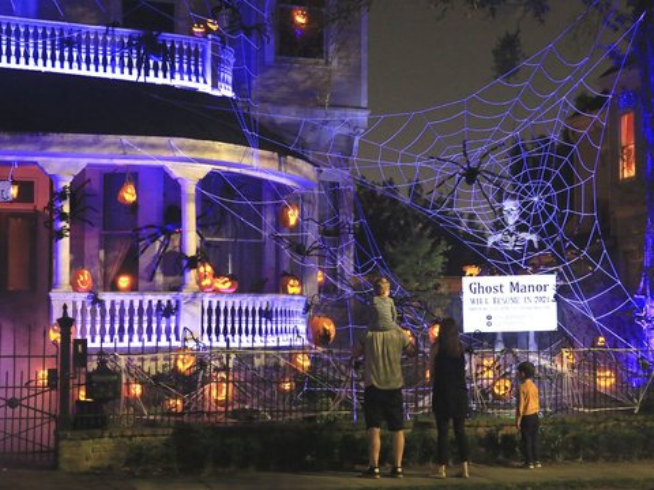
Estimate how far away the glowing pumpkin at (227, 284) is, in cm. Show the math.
Opposite edges: (213, 284), (238, 284)
Physical size ~ 38.6 cm
Size in pixels = 238 - 213 = 25 px
Focal length ~ 1050 px
Depth = focal length * physical size / size in pixels = 1050 * 38.6 / 25 = 1621.2 cm
